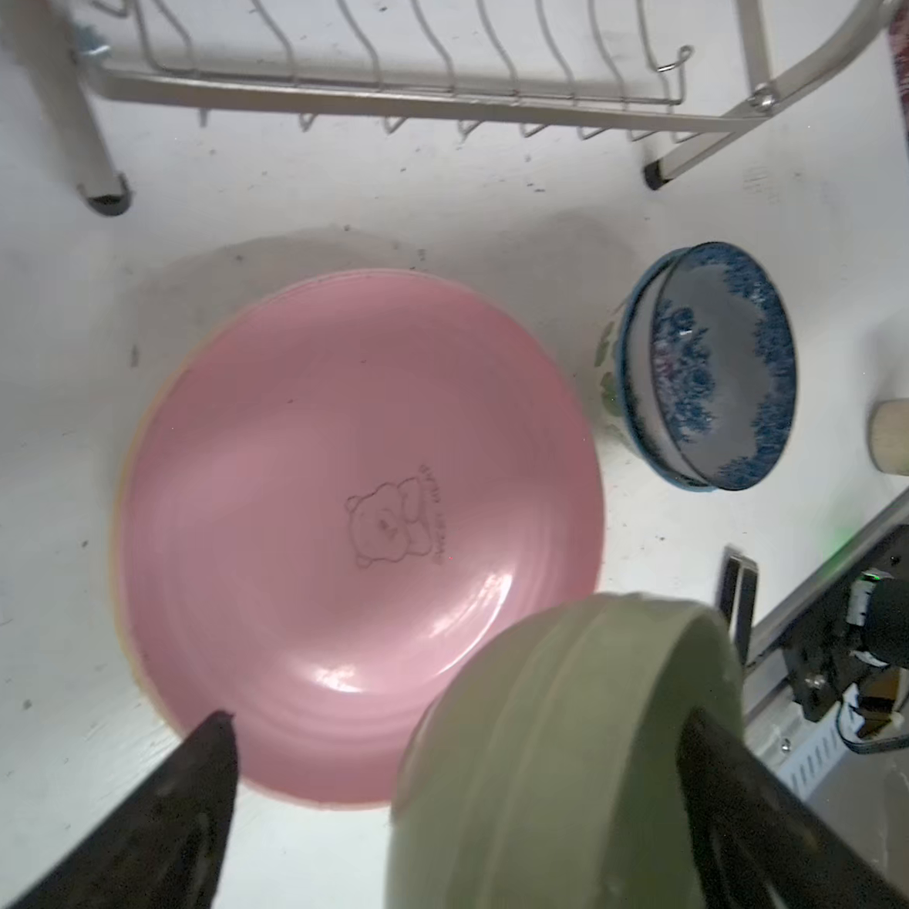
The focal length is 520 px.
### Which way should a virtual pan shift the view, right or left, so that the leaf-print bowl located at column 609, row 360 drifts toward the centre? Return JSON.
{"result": "right"}

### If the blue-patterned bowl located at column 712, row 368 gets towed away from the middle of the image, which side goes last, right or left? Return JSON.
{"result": "left"}

